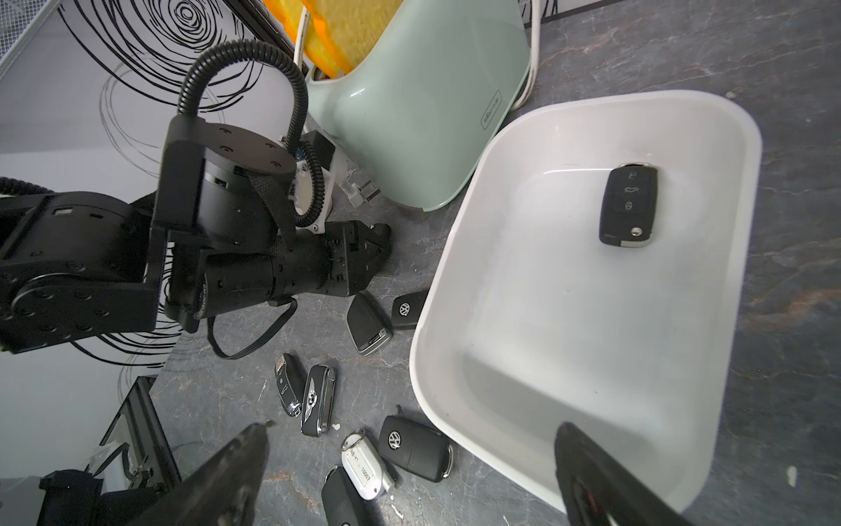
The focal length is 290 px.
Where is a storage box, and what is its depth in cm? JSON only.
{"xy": [523, 319], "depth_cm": 24.7}
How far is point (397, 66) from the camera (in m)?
0.23
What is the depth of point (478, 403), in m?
0.24
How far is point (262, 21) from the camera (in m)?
0.64
